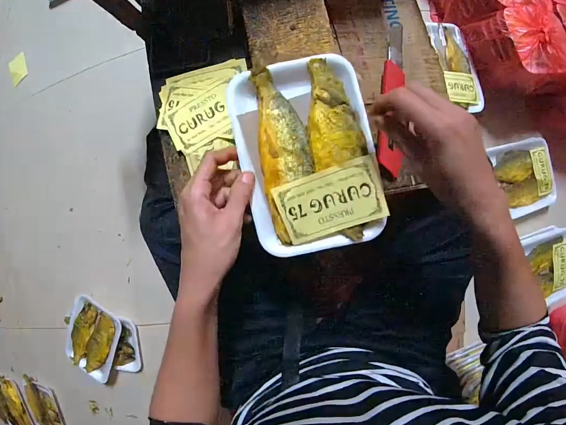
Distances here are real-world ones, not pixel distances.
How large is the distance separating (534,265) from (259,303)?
534mm

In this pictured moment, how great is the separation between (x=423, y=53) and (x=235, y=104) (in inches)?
9.65

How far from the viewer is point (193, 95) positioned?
0.361 meters

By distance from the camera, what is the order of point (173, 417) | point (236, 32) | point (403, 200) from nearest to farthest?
point (173, 417) < point (236, 32) < point (403, 200)

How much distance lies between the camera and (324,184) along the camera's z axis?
30.3 centimetres

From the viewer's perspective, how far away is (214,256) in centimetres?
28.0

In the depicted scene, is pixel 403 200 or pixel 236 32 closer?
pixel 236 32

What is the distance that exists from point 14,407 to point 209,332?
0.889m

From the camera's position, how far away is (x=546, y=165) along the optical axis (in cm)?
54.4

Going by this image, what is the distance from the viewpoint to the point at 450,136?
8.23 inches

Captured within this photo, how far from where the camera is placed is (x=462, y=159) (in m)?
0.214

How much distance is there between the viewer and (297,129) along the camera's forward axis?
30.6cm

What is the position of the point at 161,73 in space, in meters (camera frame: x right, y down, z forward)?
(-0.148, -0.174, 0.360)

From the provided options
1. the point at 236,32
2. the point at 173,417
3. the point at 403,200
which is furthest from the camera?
the point at 403,200

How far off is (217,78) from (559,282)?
72.6 cm

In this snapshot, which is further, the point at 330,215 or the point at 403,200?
the point at 403,200

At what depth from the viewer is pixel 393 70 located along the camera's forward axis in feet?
1.109

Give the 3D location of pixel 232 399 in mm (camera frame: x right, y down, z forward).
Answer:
(-73, 272, 421)

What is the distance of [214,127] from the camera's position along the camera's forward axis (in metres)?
0.364

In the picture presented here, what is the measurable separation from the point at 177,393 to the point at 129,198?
16.99 inches

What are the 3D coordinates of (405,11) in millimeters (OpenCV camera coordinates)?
(155, -256, 338)

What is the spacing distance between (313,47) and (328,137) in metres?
0.103

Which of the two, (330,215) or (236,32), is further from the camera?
(236,32)
